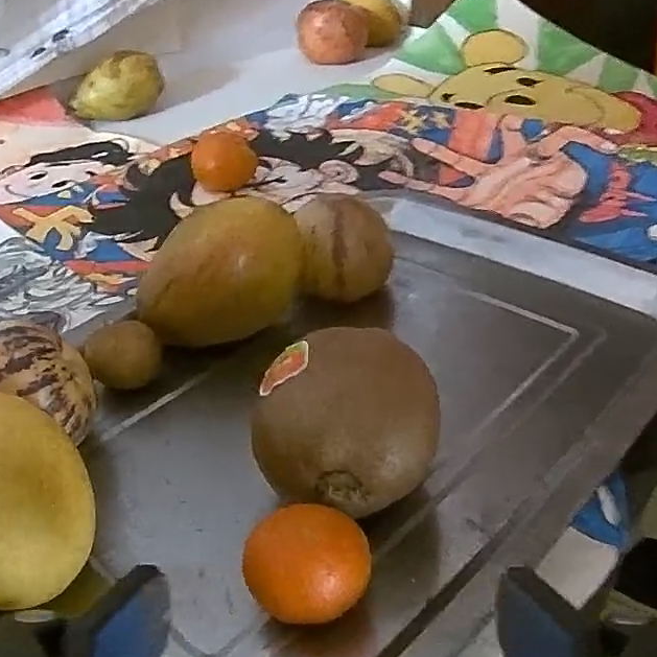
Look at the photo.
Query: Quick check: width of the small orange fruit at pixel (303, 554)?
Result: roughly 3.4 cm
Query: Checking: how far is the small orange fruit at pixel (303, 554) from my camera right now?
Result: The camera is 19.4 cm from the small orange fruit at pixel (303, 554).
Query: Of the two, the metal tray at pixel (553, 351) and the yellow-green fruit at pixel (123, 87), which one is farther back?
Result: The yellow-green fruit, by depth.
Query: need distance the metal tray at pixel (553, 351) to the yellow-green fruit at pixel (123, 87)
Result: approx 38.6 cm
